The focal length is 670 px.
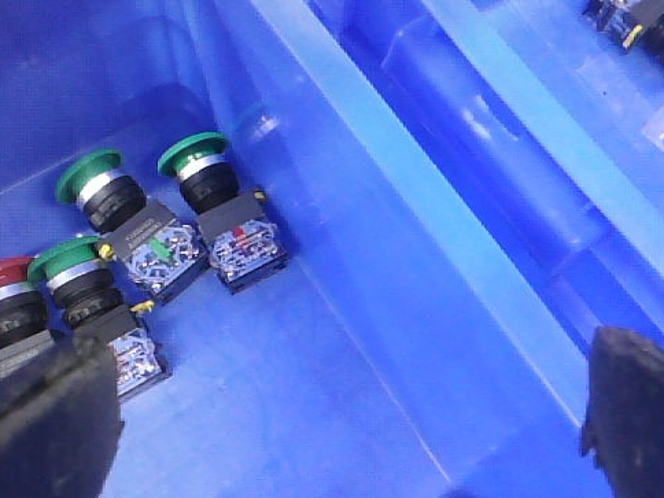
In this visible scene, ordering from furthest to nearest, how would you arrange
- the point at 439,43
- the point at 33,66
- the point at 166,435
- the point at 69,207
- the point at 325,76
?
1. the point at 69,207
2. the point at 166,435
3. the point at 33,66
4. the point at 439,43
5. the point at 325,76

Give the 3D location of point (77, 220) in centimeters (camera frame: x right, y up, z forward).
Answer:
(-13.3, 1.5, 35.6)

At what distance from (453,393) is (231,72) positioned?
0.524ft

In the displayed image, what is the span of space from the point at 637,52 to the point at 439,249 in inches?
11.81

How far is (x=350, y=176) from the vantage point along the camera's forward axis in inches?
9.25

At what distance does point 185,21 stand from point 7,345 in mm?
165

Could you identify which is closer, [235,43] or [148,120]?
[235,43]

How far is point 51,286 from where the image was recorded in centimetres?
31.6

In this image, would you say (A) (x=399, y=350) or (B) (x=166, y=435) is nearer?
(A) (x=399, y=350)

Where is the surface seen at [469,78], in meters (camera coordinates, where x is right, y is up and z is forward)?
(0.049, 0.061, 0.238)

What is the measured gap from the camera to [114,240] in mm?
324

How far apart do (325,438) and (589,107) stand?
0.252 meters

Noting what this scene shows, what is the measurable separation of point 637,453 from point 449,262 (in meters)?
0.117

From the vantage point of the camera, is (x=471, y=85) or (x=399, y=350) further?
(x=399, y=350)

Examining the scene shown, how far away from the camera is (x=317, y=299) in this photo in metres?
0.351

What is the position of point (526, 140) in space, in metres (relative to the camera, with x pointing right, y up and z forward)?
(0.067, 0.037, 0.228)

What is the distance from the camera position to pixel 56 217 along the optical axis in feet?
1.166

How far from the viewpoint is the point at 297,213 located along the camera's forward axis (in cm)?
31.5

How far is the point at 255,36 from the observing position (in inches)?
9.40

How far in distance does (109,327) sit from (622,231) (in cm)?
22.2

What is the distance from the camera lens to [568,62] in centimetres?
41.8

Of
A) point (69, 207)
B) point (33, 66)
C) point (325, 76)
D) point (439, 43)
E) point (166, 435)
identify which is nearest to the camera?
point (325, 76)

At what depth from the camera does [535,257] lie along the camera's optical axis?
0.831 ft
